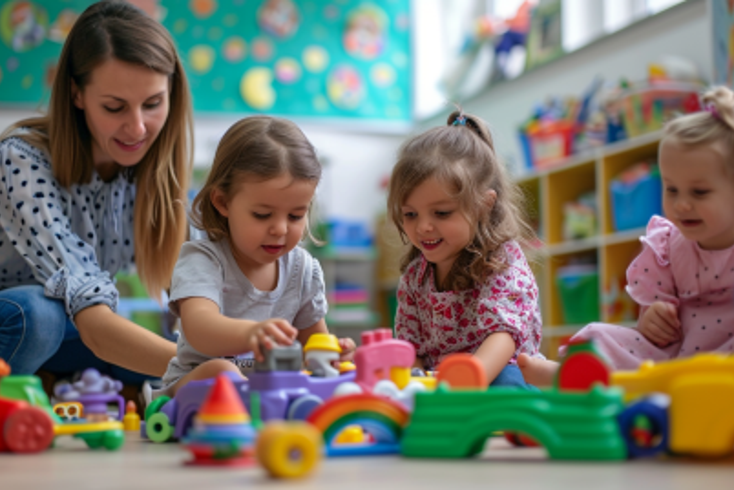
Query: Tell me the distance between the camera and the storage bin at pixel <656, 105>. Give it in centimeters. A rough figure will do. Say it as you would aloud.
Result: Four hundred seventy-nine centimetres.
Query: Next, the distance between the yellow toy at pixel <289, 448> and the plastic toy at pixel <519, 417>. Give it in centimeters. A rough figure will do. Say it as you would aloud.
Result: Thirty-two centimetres.
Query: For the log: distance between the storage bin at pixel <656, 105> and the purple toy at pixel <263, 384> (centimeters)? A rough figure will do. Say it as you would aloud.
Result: Three hundred sixteen centimetres.
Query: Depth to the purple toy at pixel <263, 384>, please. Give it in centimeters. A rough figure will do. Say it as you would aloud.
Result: One hundred ninety-eight centimetres.
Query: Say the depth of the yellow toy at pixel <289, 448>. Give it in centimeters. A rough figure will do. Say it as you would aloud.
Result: One hundred sixty centimetres.
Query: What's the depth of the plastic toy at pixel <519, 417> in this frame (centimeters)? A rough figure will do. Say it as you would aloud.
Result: One hundred seventy-three centimetres.
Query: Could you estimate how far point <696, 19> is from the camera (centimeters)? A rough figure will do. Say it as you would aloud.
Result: Five hundred eight centimetres.
